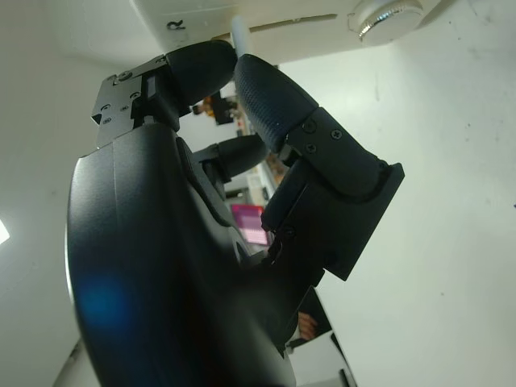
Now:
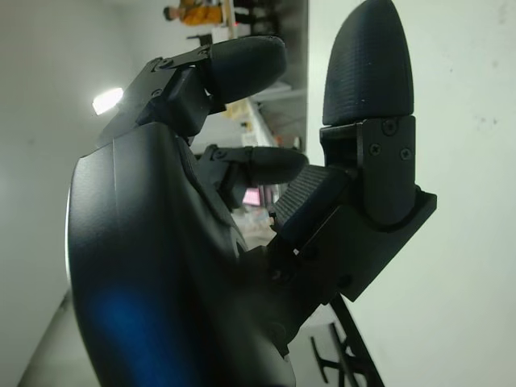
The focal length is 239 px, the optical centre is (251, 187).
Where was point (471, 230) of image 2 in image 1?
[396, 261]
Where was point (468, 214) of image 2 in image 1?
[391, 247]
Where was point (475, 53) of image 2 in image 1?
[368, 120]
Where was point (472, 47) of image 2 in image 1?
[366, 115]
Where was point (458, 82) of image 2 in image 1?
[364, 140]
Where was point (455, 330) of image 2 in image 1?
[410, 359]
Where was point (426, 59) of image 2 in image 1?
[345, 122]
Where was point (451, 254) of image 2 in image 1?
[390, 284]
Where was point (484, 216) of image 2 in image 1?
[400, 248]
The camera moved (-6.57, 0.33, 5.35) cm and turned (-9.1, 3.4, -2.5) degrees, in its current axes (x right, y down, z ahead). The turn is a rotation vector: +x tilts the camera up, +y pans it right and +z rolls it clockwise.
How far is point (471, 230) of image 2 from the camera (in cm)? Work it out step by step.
Match in image 1: (396, 261)
Lens distortion: small
With the camera's turn undone = (396, 261) rotated by (9.1, -3.4, 2.5) degrees = (370, 225)
Parallax in x = 370 − 471 = -101 px
Pixels from centre = 370 − 251 = 119 px
Depth = (focal length × move right − pixels from centre × move ahead) / parallax = (239 × (-6.57) − 119 × 5.35) / (-101) = (-1570.23 − 636.65) / (-101) = -2206.88 / (-101) = 21.9 cm
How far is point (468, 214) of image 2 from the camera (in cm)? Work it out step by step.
Match in image 1: (391, 247)
Lens distortion: small
With the camera's turn undone = (391, 247) rotated by (9.1, -3.4, 2.5) degrees = (367, 212)
Parallax in x = 367 − 468 = -101 px
Pixels from centre = 367 − 251 = 116 px
Depth = (focal length × move right − pixels from centre × move ahead) / parallax = (239 × (-6.57) − 116 × 5.35) / (-101) = (-1570.23 − 620.6) / (-101) = -2190.83 / (-101) = 21.7 cm
